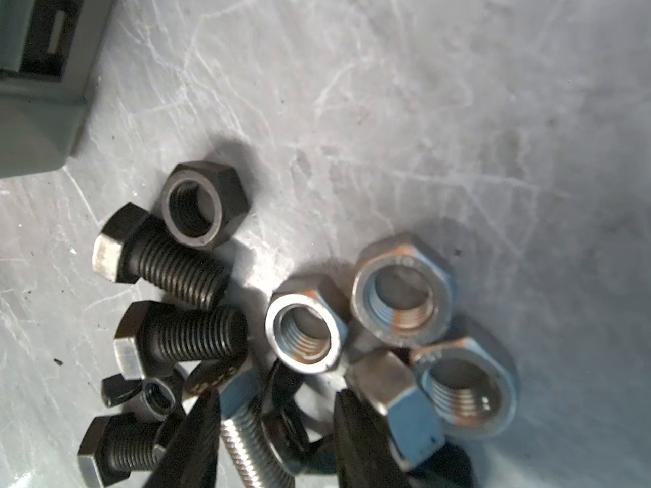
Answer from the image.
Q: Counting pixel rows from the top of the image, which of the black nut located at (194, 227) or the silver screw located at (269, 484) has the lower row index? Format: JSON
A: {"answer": "the black nut"}
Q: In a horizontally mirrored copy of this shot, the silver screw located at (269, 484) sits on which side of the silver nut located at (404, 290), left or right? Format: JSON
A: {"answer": "right"}
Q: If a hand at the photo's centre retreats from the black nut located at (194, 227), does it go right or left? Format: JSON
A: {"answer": "right"}
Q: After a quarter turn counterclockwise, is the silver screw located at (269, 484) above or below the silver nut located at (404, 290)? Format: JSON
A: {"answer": "below"}
